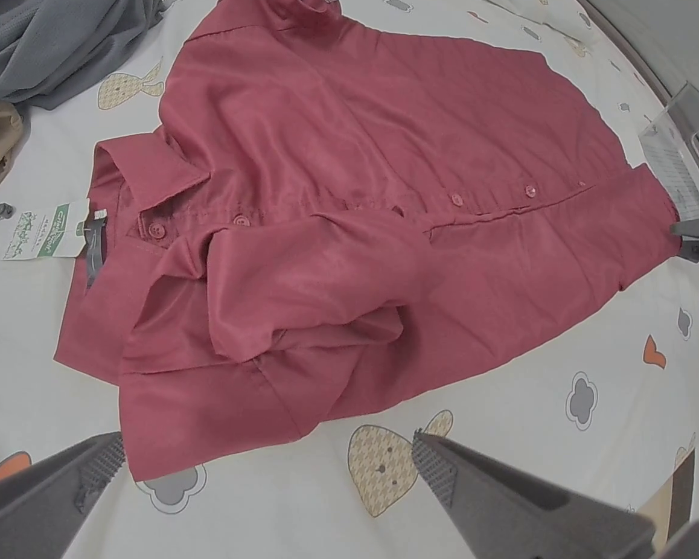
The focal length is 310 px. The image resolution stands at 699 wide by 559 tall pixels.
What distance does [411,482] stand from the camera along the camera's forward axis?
188 millimetres

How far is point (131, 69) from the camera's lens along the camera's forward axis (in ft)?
0.776

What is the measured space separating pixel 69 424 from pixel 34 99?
0.322 metres

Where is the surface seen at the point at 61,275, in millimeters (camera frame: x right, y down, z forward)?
(-201, -3, 161)

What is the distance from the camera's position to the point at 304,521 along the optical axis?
0.528 ft

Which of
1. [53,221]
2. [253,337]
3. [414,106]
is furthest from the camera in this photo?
[414,106]

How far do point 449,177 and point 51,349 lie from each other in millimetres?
337

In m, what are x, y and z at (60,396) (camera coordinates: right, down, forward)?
(-0.182, 0.079, 0.139)

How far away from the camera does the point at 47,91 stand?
188mm

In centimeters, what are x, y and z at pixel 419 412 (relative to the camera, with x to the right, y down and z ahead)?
(5.0, 8.8, 20.5)

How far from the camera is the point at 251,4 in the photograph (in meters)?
0.223

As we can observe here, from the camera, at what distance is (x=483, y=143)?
0.946 feet

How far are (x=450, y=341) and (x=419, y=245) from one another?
0.074m

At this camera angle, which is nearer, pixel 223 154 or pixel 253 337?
pixel 253 337

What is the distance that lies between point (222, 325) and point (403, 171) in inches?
7.43

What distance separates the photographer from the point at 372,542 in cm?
16.8

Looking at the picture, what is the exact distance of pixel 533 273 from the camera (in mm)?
259

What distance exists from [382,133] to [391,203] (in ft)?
0.239

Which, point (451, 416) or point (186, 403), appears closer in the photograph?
point (186, 403)

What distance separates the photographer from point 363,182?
23.4 centimetres

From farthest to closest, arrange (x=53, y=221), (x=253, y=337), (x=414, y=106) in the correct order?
1. (x=414, y=106)
2. (x=53, y=221)
3. (x=253, y=337)

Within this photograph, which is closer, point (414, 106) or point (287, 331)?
point (287, 331)

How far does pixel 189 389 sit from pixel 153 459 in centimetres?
4.6
